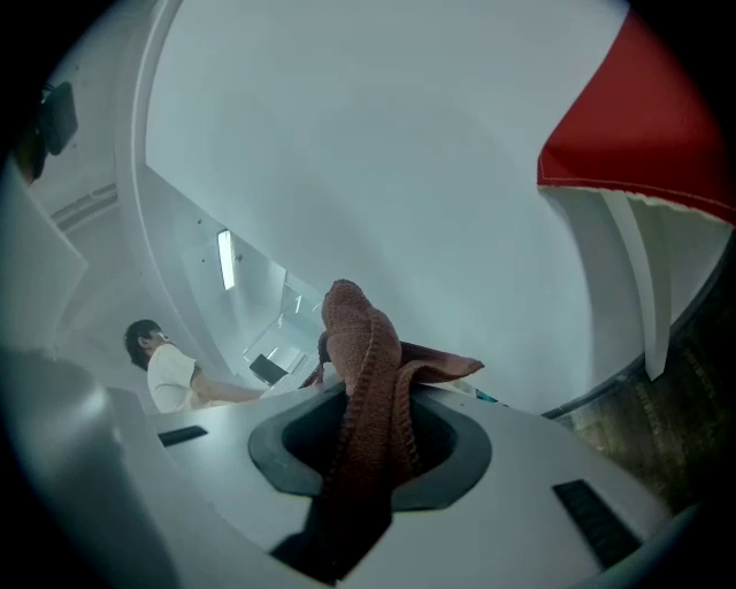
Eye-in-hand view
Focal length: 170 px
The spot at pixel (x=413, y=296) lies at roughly 30.0 cm from the camera.
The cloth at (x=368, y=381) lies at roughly 7.7 cm from the camera.
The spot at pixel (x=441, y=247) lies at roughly 24.1 cm from the camera.
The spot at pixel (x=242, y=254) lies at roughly 258.7 cm from the camera.
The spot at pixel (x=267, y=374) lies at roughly 118.4 cm from the camera.
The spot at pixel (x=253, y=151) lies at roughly 23.2 cm from the camera.
